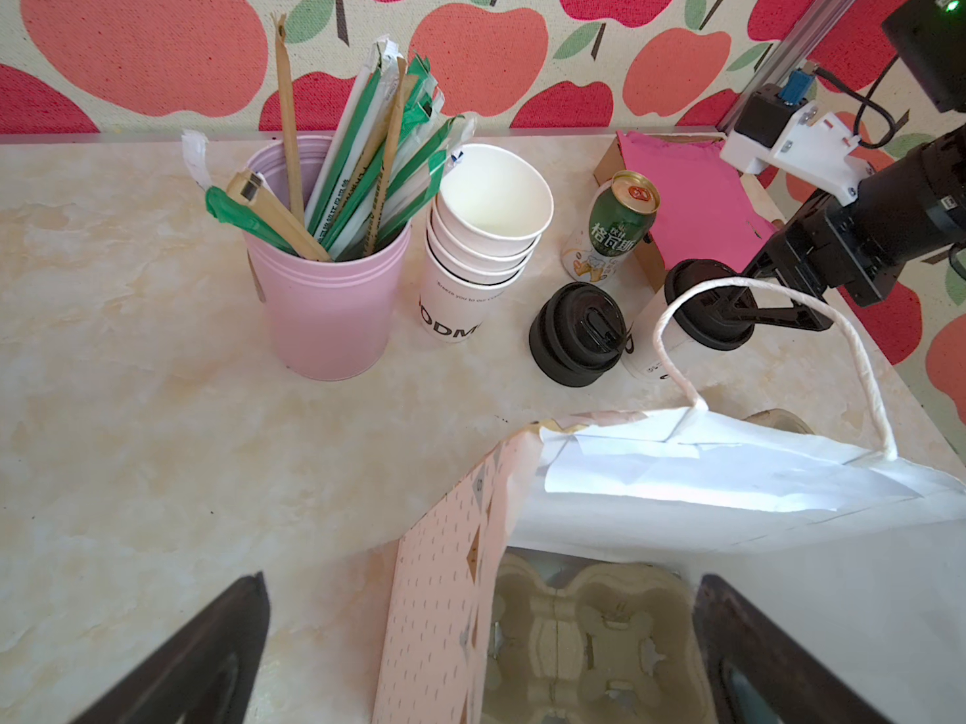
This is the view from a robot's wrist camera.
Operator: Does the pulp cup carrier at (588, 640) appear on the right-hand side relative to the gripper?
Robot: yes
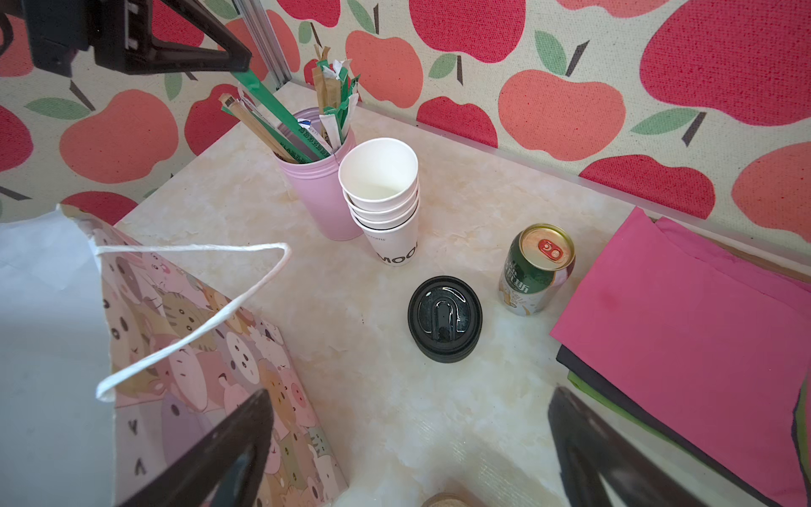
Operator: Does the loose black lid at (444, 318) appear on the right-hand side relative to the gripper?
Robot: yes
